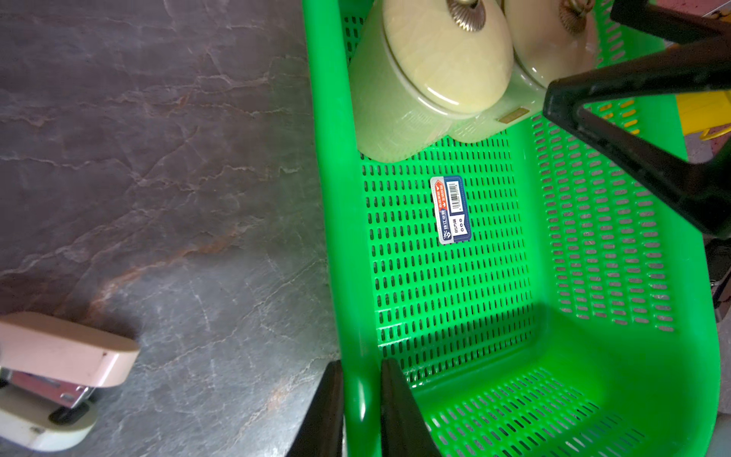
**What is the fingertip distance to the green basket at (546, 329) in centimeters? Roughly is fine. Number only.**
24

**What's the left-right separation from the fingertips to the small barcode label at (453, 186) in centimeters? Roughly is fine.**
right 8

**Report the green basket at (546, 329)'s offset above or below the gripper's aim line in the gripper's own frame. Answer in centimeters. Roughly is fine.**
down 11

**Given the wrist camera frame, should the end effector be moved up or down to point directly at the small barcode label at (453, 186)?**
up

